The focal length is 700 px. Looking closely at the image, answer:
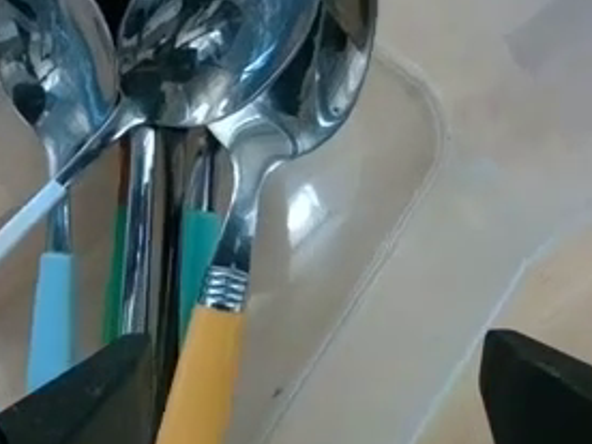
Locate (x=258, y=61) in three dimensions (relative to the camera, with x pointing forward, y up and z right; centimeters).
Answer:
(14.9, 3.4, -0.8)

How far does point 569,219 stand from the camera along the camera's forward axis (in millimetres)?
233

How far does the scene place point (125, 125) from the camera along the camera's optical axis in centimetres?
15.6

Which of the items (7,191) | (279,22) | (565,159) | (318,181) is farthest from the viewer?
(565,159)

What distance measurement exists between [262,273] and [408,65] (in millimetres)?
76

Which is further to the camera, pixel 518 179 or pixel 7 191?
pixel 518 179

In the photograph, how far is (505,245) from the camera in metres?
0.227

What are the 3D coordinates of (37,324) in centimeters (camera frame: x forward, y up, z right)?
(17.1, -2.6, -6.5)

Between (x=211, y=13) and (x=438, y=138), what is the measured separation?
0.095 meters

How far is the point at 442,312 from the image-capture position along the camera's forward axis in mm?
222

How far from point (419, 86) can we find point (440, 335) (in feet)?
0.256

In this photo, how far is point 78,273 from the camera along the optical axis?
0.186 meters

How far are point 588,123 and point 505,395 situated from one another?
15.8 cm

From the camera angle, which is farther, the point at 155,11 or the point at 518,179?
the point at 518,179

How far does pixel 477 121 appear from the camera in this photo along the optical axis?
220mm

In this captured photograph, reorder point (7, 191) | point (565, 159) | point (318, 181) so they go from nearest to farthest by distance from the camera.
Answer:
1. point (7, 191)
2. point (318, 181)
3. point (565, 159)

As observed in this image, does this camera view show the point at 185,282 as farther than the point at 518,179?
No

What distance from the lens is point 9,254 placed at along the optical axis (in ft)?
0.595

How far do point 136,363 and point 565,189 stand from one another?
180 millimetres

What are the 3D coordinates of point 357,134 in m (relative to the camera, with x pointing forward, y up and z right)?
(0.209, 0.026, 0.018)

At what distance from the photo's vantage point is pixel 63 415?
0.074 metres

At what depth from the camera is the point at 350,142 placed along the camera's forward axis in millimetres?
208

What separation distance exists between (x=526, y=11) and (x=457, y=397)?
0.124m
